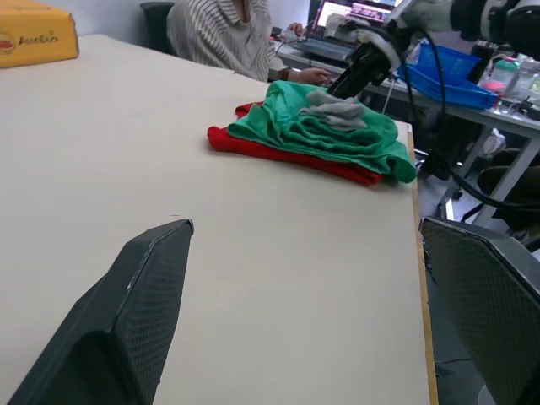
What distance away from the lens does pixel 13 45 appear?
499 mm

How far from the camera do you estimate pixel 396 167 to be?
0.401 metres

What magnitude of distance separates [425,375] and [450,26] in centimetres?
41.2

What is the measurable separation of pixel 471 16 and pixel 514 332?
17.83 inches

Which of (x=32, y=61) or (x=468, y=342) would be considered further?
(x=32, y=61)

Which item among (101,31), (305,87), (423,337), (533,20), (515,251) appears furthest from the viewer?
(101,31)

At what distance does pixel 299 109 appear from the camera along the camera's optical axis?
0.445 meters

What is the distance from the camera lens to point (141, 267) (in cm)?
6.6

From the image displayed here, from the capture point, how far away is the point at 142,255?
0.228ft

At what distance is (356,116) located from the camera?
0.433 m

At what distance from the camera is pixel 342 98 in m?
0.493

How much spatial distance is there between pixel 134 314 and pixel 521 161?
4.272ft

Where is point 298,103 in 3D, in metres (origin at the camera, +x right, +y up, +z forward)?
(0.041, 0.140, 0.470)

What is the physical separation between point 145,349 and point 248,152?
355 millimetres

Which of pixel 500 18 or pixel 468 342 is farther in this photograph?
pixel 500 18

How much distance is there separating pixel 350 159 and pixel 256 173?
0.360 feet

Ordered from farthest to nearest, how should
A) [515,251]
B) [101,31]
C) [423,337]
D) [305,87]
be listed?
[101,31] > [305,87] > [423,337] > [515,251]

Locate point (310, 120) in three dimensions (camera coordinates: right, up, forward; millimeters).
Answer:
(52, 102, 415)

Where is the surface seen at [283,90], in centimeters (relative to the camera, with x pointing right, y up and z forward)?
(1.9, 15.9, 47.2)

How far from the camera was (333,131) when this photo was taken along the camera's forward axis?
41.3 centimetres

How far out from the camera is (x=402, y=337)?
22.6cm

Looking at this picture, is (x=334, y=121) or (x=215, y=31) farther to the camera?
(x=215, y=31)

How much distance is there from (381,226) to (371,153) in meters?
0.098
